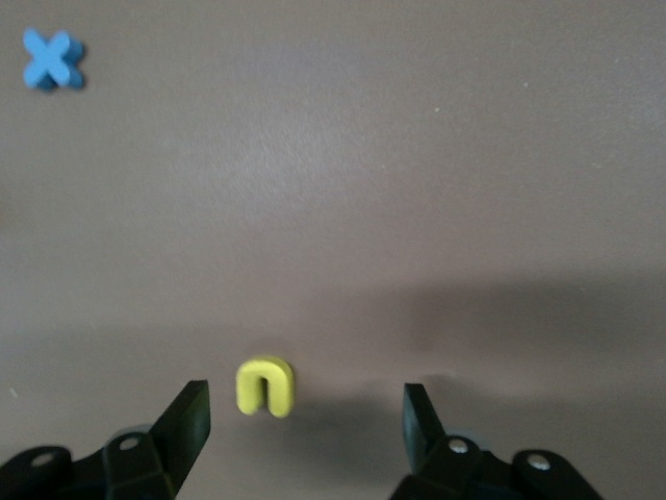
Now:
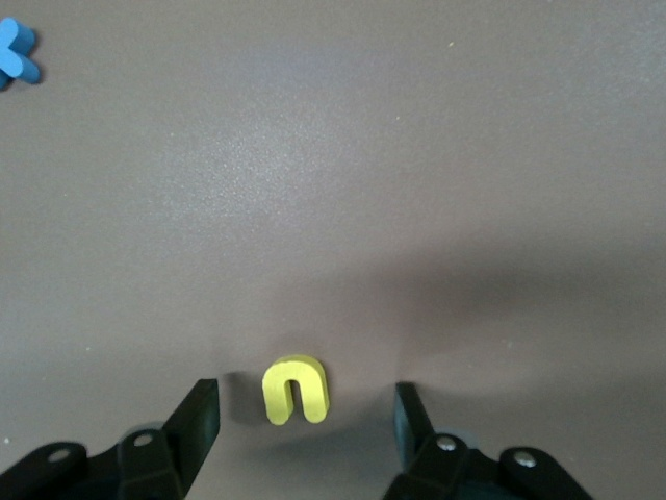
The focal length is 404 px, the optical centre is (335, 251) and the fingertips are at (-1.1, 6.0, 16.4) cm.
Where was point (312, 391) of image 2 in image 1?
[278, 390]
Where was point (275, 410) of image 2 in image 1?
[245, 402]
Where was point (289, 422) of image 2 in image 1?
[258, 413]
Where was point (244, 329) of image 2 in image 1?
[228, 328]
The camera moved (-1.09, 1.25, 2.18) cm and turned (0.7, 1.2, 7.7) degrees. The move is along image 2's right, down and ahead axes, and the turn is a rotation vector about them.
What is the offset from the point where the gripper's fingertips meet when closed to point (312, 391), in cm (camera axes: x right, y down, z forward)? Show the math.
In image 1: (278, 390)
Lens distortion: small
With the camera's turn undone = (278, 390) rotated by (-0.7, -1.2, -7.7) degrees = (289, 403)
Disparity in x = 289 − 312 = -23 px
Pixels from centre = 289 − 335 = -46 px
Depth = (focal length × move right − pixels from centre × move ahead) ÷ disparity = (404 × (-1.09) − (-46) × 2.18) ÷ (-23) = (-440.36 − (-100.28)) ÷ (-23) = -340.08 ÷ (-23) = 14.8 cm
Right of the camera = (x − centre x) × depth ÷ focal length = (312 − 335) × 14.8 ÷ 404 = -0.8 cm
Down from the camera = (y − centre y) × depth ÷ focal length = (391 − 251) × 14.8 ÷ 404 = 5.1 cm
Offset = (right, down, depth) − fingertips = (-0.8, 5.1, 14.8) − (-1.1, 6.0, 16.4) = (0.3, -0.9, -1.6) cm
Would closing now pinch that exact spot? maybe
